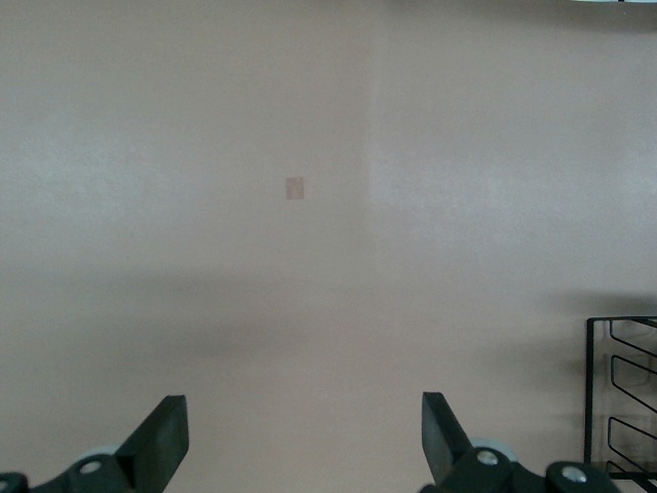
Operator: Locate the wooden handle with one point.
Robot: Not in frame
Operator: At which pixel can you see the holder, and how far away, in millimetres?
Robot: (x=616, y=396), 560 mm
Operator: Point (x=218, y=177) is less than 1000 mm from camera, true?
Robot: Yes
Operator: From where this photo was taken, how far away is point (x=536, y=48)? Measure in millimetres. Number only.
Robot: 540
